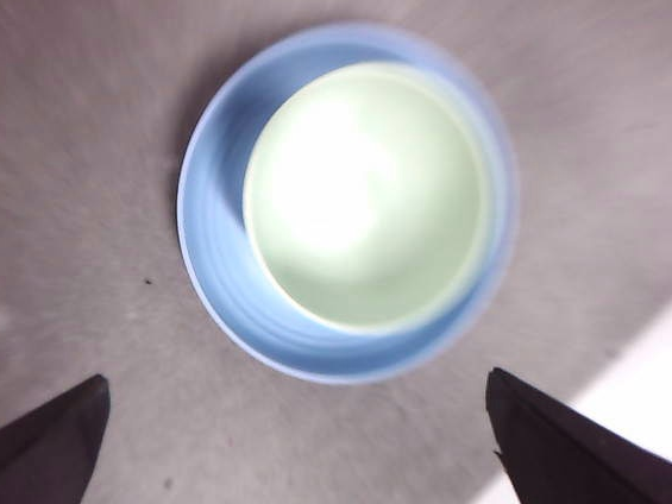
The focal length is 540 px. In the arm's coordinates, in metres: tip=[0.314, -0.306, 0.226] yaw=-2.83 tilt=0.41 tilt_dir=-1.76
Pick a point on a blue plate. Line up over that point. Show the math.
Blue plate: at (261, 321)
Spot straight below the gripper: (235, 308)
Offset right in the image ≈ 0.016 m
Offset up in the image ≈ -0.008 m
Image right, in the arm's axes = (cos(yaw), sin(yaw)) = (cos(-2.83), sin(-2.83)) = (-0.952, -0.307)
Image up, in the arm's axes = (-sin(yaw), cos(yaw)) = (0.307, -0.952)
Move = offset right * image right + offset up * image up = 0.016 * (-0.952, -0.307) + (-0.008) * (0.307, -0.952) = (-0.018, 0.003) m
Goal = tip + move = (0.314, -0.306) + (-0.018, 0.003) = (0.296, -0.303) m
Distance to move = sqrt((-0.018)^2 + 0.003^2) = 0.018 m
Lined up before the move (within 0.02 m)? 0.018 < 0.02, so yes
